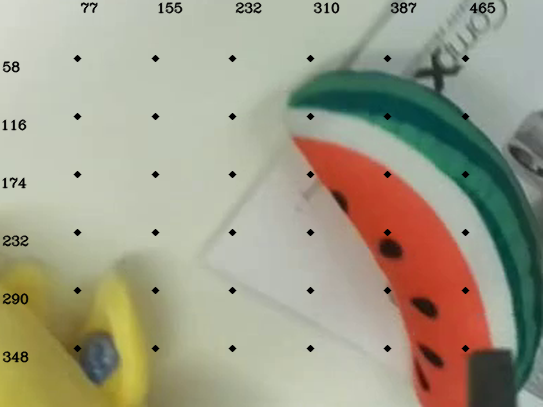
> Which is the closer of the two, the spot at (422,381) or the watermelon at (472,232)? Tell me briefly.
That would be the watermelon at (472,232).
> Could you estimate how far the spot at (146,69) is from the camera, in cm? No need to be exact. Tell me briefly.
The depth is 32 centimetres.
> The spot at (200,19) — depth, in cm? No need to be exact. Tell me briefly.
I'd estimate 31 centimetres.
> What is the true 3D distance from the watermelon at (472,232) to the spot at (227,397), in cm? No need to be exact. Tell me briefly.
~12 centimetres
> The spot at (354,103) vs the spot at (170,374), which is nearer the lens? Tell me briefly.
The spot at (354,103), by the look of it.
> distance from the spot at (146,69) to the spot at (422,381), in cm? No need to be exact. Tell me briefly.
Somewhere around 13 centimetres.
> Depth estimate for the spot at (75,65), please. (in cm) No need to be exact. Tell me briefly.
Somewhere near 32 centimetres.
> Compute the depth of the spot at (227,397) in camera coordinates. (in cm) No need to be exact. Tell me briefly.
Around 36 centimetres.
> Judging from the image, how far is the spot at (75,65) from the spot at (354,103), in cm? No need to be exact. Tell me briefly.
My estimate is 8 centimetres.
